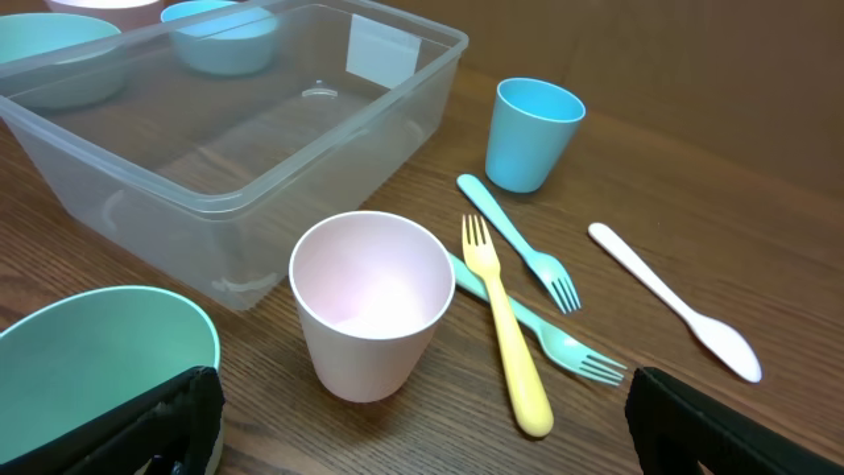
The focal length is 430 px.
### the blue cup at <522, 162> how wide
6.5 centimetres

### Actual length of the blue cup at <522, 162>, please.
10.1 centimetres

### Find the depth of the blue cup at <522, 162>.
36.7 centimetres

